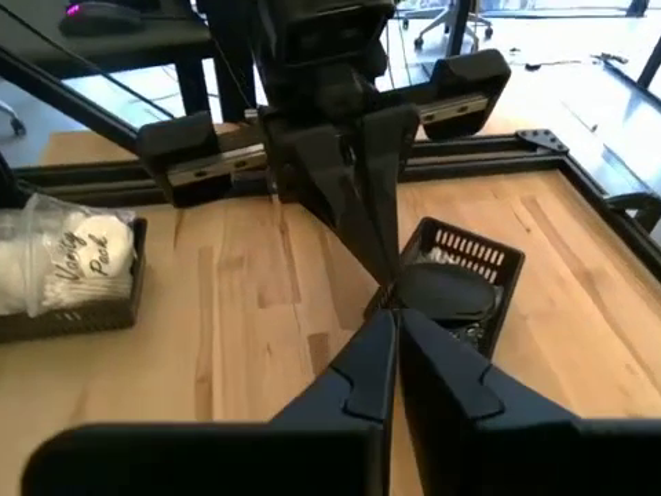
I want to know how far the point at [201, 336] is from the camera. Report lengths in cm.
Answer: about 43.1 cm
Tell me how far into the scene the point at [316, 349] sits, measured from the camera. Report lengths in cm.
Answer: about 42.2 cm
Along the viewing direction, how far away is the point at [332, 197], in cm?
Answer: about 20.5 cm
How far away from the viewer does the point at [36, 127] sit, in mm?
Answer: about 2111 mm
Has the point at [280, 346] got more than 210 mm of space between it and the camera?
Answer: yes
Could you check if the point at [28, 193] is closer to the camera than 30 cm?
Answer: no
